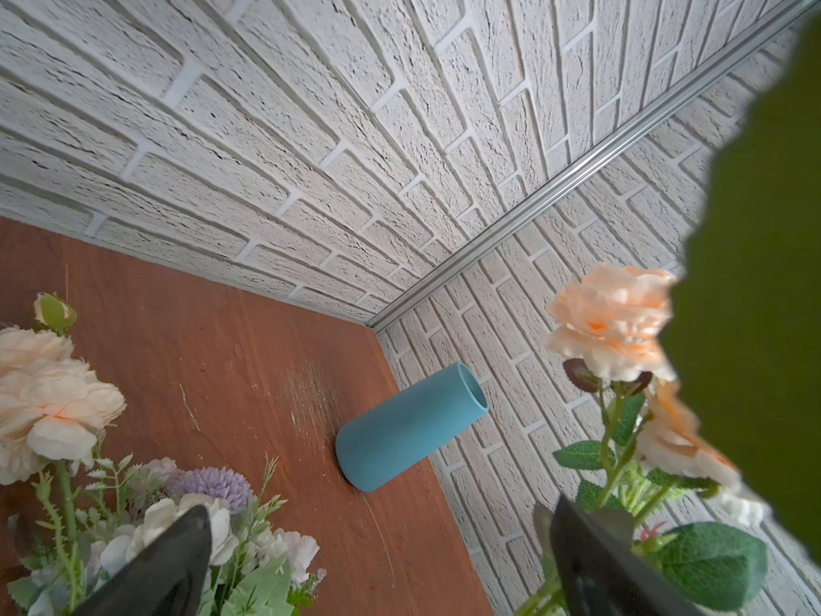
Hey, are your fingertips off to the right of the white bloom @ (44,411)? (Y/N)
Y
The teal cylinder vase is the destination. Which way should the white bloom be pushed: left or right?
Right
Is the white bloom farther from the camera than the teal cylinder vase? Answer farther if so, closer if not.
Closer
